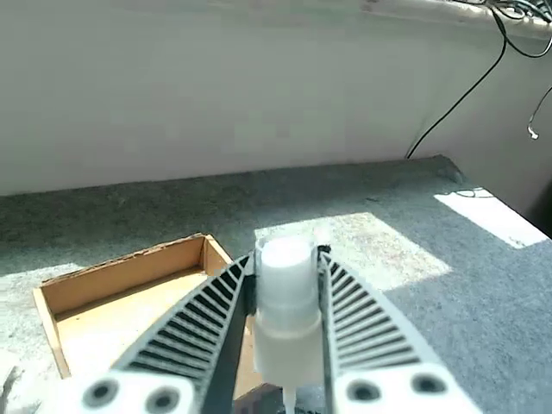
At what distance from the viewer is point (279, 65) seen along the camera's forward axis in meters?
0.47

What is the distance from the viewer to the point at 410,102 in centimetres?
62.0

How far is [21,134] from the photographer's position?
39.2cm

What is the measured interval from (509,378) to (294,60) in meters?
0.41

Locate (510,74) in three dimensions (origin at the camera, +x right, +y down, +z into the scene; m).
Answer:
(0.414, -0.233, 0.689)

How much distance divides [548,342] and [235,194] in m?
0.39

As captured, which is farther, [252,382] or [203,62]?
[203,62]

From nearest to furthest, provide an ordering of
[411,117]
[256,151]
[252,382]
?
[252,382]
[256,151]
[411,117]

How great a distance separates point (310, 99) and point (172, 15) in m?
0.21

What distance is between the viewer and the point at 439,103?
0.65m

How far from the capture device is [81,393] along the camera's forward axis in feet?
0.24

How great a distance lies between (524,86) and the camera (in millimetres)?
734

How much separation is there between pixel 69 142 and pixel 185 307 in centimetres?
38.2

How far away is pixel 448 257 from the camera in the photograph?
50.0cm

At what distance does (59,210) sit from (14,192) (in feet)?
0.18

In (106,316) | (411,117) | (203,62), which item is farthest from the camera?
(411,117)

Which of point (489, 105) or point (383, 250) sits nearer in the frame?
point (383, 250)

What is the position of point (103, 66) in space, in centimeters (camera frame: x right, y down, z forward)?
(-17.0, -13.8, 38.7)

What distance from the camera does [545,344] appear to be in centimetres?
41.5

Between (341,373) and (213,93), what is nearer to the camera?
(341,373)

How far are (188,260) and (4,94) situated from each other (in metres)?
0.23

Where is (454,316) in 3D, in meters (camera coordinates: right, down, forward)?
(0.191, 0.118, 0.419)

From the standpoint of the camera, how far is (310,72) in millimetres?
500
